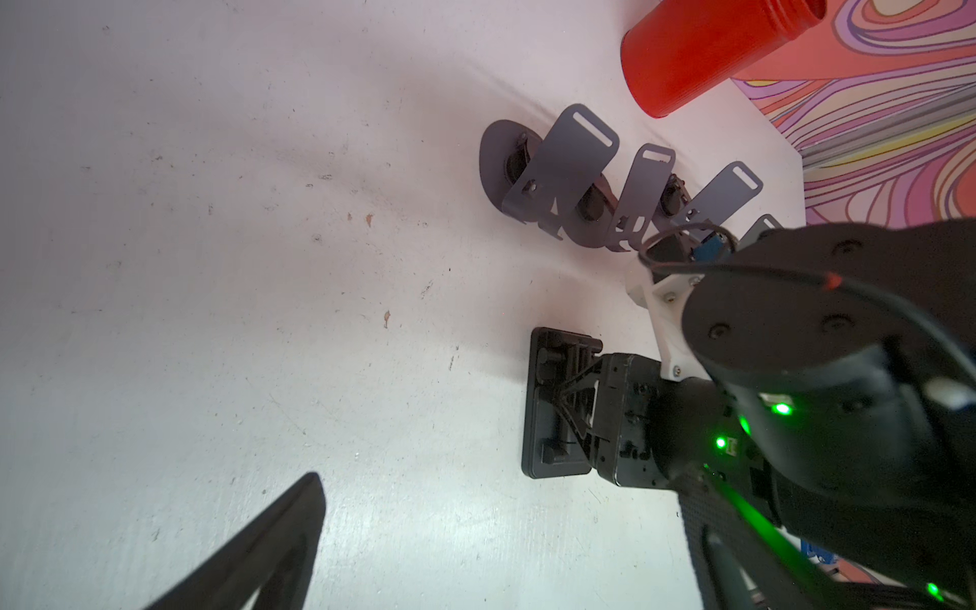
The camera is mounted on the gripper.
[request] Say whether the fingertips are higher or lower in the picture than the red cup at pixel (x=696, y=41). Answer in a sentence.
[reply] The fingertips are lower in the picture.
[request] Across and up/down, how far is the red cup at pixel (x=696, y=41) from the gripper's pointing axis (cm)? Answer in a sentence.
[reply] To center the red cup at pixel (x=696, y=41) on the tool axis, the gripper moves 21.0 cm right and 15.1 cm up.
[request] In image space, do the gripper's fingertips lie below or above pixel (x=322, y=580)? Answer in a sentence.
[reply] In the photo, the gripper's fingertips are above pixel (x=322, y=580).
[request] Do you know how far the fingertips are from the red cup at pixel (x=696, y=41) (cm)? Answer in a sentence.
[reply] The distance separating the red cup at pixel (x=696, y=41) from the fingertips is 44.0 cm.
